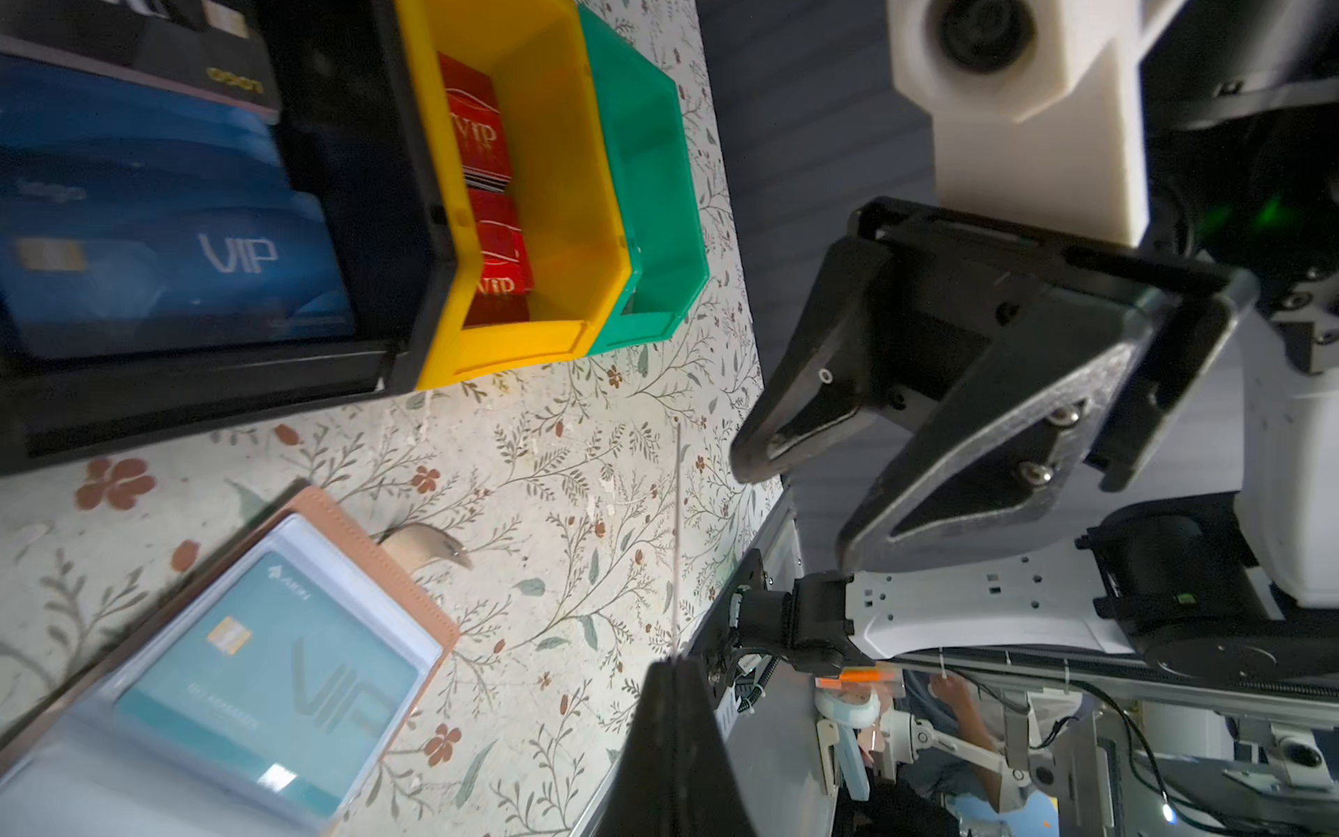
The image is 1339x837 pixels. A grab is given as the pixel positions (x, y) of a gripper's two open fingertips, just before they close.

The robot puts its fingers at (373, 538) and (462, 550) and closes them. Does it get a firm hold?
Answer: Yes

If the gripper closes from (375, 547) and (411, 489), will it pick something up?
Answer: No

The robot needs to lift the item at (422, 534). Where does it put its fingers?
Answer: [[401, 570], [437, 511]]

